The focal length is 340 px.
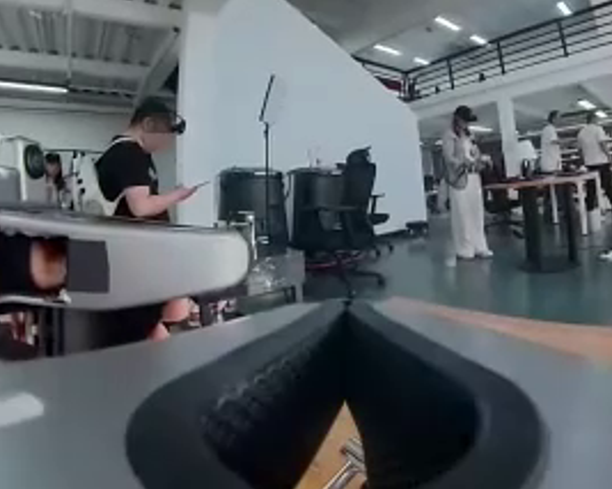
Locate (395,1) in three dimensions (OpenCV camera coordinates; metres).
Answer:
(2.064, -5.732, 6.692)

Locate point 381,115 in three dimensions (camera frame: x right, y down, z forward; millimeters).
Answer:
(1107, -1869, 4786)

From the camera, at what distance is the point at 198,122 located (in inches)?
108.68

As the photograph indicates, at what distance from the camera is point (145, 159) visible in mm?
1673

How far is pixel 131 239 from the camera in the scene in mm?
128

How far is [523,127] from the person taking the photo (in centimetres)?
586.3

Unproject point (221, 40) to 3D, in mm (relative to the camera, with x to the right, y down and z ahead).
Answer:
(-909, -1955, 3019)

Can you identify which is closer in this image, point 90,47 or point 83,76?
point 90,47

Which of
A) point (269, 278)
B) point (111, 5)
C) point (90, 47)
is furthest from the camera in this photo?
point (90, 47)

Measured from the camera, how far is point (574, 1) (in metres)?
4.537

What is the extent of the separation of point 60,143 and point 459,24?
8163 millimetres

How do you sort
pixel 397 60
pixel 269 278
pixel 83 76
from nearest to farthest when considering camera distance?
1. pixel 269 278
2. pixel 83 76
3. pixel 397 60

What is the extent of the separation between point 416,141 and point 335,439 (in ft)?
18.036

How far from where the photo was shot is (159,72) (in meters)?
3.883

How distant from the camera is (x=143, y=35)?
3.324 m

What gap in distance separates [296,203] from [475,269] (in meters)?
1.898

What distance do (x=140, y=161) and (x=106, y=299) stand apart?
1740 millimetres

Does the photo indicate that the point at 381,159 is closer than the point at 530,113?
Yes

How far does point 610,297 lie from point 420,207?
3846 millimetres

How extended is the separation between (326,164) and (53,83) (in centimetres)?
393.1

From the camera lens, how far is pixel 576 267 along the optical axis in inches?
95.83

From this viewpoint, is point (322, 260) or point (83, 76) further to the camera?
point (83, 76)

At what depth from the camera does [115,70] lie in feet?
13.310
